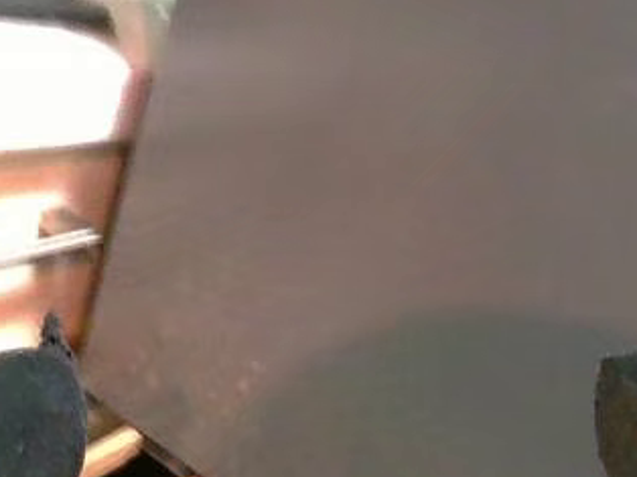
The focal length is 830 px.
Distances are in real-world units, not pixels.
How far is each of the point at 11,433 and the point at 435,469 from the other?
0.869 feet

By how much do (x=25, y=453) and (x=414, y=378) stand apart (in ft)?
0.815

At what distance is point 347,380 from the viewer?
12.82 inches

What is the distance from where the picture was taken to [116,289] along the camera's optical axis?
0.369 meters

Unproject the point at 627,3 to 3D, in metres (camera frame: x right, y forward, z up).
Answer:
(0.092, 0.256, 0.070)

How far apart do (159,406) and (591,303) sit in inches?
7.79

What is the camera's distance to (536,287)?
284 millimetres

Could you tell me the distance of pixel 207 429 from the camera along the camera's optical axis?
363 mm

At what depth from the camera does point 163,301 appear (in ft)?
1.177

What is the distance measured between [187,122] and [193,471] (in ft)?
0.526

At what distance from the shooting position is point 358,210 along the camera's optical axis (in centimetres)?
30.9

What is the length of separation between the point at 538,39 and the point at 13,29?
0.194 meters

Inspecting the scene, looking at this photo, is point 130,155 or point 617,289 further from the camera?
point 130,155

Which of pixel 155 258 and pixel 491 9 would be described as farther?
pixel 155 258

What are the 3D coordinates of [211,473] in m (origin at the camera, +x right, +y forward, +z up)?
(-0.048, 0.367, -0.108)

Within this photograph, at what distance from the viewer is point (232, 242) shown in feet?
1.106

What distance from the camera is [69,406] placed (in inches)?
3.47

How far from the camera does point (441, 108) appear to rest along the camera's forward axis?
28.7 centimetres

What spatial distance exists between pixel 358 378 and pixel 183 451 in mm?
101

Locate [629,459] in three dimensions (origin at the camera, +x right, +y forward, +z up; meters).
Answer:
(0.036, 0.095, -0.026)
